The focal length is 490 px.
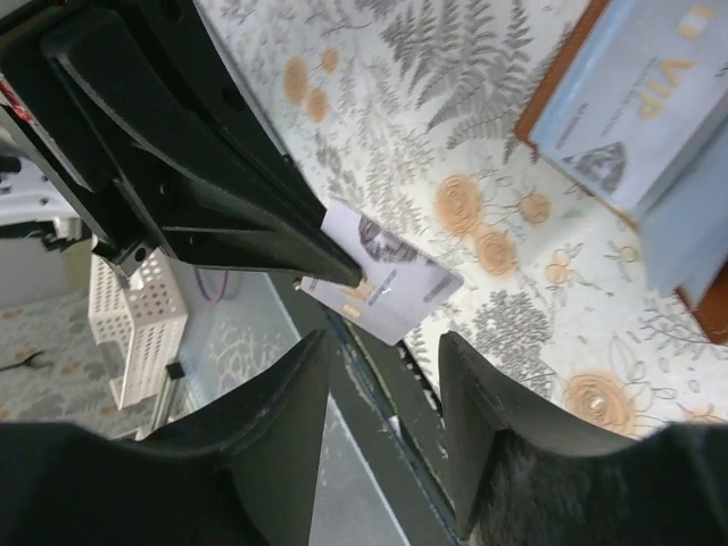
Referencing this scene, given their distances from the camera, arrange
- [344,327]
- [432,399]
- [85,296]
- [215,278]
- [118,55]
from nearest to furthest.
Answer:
[118,55]
[432,399]
[344,327]
[215,278]
[85,296]

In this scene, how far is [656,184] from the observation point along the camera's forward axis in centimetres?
21.4

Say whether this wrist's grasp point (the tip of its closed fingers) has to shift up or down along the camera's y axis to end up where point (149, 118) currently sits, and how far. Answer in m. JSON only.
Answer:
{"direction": "up", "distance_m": 0.068}

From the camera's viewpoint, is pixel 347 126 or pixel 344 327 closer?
pixel 347 126

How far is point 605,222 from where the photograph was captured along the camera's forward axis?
0.244 m

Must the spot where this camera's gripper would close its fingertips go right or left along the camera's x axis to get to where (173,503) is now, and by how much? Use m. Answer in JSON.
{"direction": "left", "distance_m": 0.026}

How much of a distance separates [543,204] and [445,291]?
0.414 feet

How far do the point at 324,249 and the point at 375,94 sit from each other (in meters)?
0.216

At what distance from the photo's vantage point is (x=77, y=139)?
0.158 meters

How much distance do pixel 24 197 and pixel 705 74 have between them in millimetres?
448

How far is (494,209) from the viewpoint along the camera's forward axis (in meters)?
0.297

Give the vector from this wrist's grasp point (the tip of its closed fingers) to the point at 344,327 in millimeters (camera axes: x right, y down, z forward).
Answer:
(-24, 28, 294)

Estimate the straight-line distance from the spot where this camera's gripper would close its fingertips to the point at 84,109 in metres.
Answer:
0.114

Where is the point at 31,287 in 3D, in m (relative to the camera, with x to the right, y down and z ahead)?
(-1.422, 0.061, 2.158)

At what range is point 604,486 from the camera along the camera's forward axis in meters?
0.042

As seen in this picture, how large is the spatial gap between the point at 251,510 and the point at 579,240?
23.7 cm

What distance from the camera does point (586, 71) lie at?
0.227 m

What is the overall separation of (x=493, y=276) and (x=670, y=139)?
0.128 m

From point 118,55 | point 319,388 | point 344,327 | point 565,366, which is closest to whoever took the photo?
point 319,388

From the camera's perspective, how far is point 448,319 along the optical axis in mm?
341

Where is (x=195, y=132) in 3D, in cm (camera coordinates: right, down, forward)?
(-5.6, -4.7, 16.7)

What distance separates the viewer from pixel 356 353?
1.427ft

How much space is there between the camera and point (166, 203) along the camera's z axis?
0.629 feet

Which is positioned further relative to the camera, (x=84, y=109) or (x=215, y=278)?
(x=215, y=278)

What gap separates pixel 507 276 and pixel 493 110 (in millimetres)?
99

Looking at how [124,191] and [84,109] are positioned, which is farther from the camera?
[124,191]

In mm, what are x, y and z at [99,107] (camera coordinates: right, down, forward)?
(-82, -51, 156)
